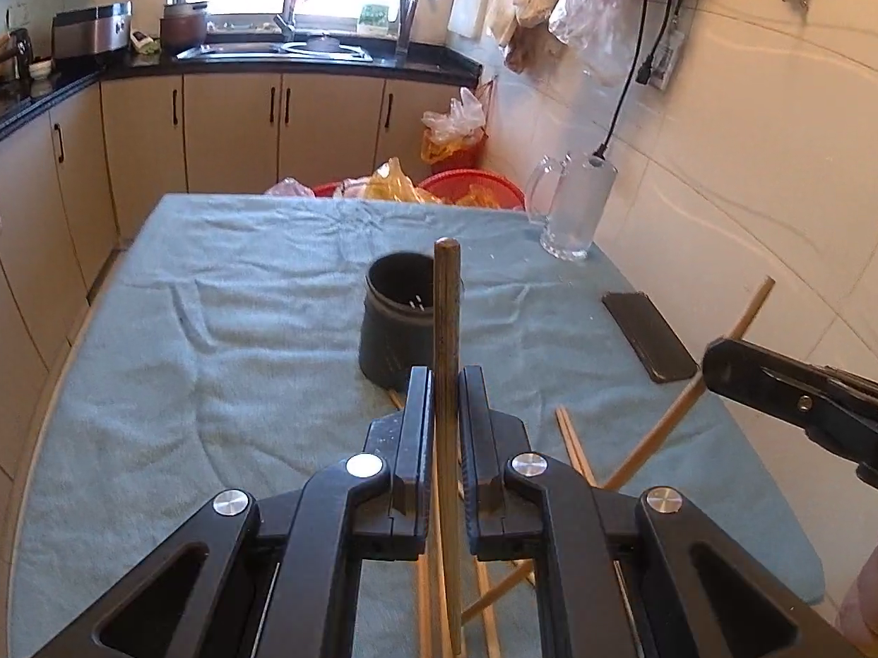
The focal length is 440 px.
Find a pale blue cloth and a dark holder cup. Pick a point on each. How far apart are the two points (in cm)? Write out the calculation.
Pale blue cloth: pixel (212, 375), depth ≈ 34.1 cm
Dark holder cup: pixel (397, 337), depth ≈ 34.4 cm
Gap in the image plane ≈ 17.5 cm
Depth gap = 34.4 - 34.1 = 0.3 cm
Total distance = √(gap in the image plane² + depth gap²) = √(17.5² + 0.3²) = 17.5 cm
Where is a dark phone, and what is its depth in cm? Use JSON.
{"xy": [655, 343], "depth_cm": 50.0}
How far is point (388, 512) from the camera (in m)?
0.072
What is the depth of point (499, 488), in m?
0.074
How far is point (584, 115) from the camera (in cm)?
90.9
